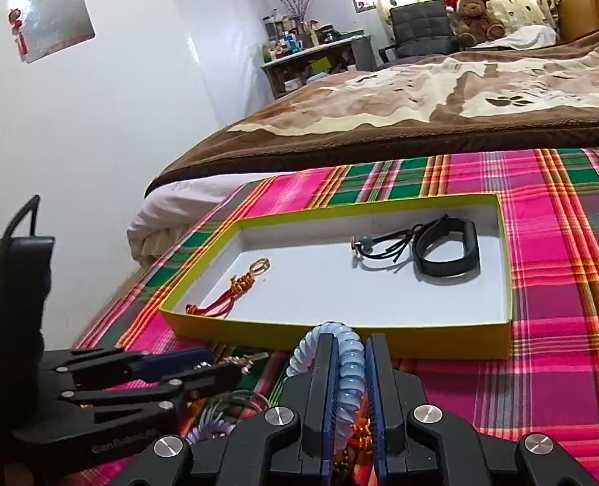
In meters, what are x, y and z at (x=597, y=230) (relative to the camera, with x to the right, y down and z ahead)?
(0.245, -0.013, 0.223)

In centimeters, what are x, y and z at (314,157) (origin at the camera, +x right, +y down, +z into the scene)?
(2.6, -16.3, 67.6)

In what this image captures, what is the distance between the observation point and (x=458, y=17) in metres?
1.924

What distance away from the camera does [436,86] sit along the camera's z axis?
1.053 m

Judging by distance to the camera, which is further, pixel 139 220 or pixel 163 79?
pixel 163 79

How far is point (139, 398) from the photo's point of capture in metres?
0.151

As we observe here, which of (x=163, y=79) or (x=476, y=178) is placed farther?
(x=163, y=79)

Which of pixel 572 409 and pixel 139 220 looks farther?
pixel 139 220

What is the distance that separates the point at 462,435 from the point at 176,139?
1.977 m

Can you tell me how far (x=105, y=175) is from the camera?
1.446 m

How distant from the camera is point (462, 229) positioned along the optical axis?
0.927 ft

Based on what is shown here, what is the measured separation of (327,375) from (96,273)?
1.585 meters

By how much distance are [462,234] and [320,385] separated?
22.5 centimetres

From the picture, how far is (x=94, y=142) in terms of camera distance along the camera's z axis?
1.380 meters

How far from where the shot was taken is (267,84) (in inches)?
98.81

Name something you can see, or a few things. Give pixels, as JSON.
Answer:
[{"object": "pale blue coil bracelet", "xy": [352, 370]}]

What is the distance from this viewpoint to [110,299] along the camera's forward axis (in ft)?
4.707

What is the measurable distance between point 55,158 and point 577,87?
1894mm
